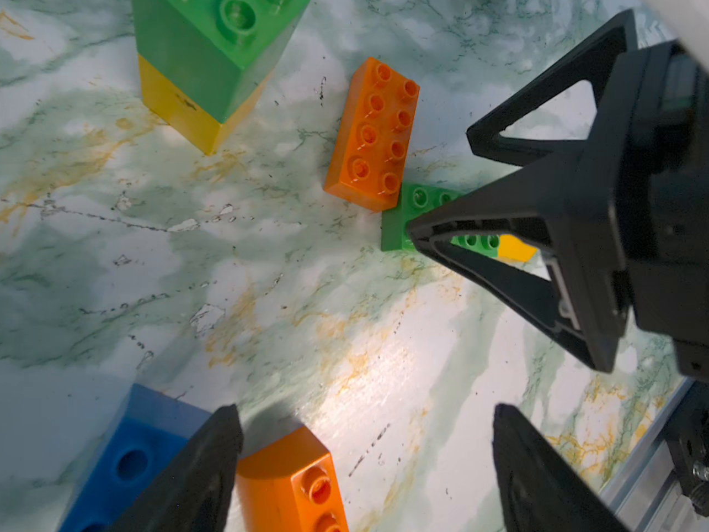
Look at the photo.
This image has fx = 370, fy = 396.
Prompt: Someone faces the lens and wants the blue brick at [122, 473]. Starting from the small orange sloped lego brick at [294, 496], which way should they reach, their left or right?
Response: Right

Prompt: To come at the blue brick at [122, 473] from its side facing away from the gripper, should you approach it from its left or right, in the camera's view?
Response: Left

